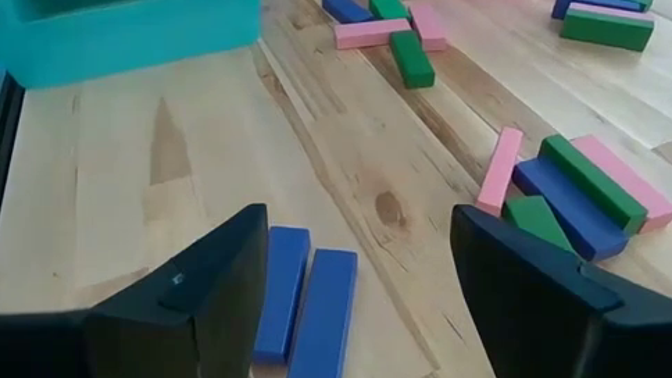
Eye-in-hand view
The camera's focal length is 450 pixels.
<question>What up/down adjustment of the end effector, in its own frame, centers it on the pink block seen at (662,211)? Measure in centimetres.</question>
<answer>Move the gripper 7.3 centimetres down.</answer>
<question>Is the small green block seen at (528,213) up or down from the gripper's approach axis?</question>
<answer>The gripper should go down.</answer>
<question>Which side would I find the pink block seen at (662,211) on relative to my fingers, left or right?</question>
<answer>I'm going with right.</answer>
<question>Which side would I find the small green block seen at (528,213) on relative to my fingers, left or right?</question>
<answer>I'm going with right.</answer>
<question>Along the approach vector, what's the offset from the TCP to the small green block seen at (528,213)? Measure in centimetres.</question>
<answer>14.2 centimetres along the approach axis.</answer>
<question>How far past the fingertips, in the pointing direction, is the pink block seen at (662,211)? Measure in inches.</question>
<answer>Close to 5.3 inches.</answer>
